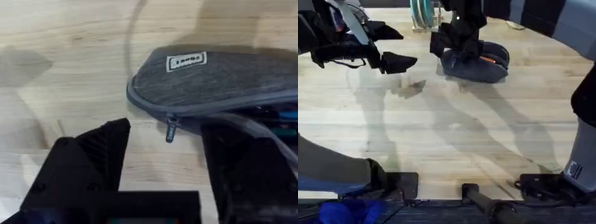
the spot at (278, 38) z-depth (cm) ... 21.8
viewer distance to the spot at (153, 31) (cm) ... 24.4
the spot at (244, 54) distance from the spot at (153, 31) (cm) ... 9.7
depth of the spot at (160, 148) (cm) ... 29.2
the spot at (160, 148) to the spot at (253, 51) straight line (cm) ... 15.8
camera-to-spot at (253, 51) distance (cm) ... 22.8
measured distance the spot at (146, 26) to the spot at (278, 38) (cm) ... 13.5
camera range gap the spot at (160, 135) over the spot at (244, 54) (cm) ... 7.5
